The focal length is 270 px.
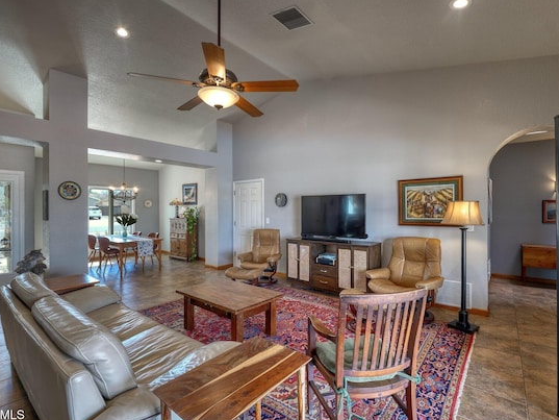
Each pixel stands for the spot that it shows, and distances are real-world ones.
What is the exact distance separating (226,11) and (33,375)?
3.55 meters

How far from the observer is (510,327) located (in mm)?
3158

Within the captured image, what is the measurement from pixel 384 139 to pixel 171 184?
6.87 m

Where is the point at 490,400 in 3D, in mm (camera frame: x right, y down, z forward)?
(1529, 1380, 1950)

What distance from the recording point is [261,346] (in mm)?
1449

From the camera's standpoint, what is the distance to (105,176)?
822 cm

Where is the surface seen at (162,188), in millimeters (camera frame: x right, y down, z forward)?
(-3896, -722, 9207)

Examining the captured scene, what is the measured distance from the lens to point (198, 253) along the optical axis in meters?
7.58

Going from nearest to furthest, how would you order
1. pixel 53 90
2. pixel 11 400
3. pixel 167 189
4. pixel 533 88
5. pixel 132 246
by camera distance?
pixel 11 400 < pixel 533 88 < pixel 53 90 < pixel 132 246 < pixel 167 189

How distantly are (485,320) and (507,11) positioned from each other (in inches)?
131

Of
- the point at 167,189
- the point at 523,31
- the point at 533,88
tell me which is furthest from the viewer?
the point at 167,189

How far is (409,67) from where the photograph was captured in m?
3.89

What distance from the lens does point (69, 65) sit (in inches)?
149

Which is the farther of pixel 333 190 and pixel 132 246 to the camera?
pixel 132 246

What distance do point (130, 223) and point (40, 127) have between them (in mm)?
3432

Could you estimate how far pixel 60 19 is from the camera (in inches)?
120

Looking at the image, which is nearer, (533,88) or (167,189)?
(533,88)

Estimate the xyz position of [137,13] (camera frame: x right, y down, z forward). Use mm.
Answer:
(-1574, -2185, 3085)

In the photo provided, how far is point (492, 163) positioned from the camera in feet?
18.3

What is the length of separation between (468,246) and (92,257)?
7739mm

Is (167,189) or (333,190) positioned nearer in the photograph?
(333,190)

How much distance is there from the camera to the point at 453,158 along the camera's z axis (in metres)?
3.73

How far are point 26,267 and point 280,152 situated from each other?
4.28 m
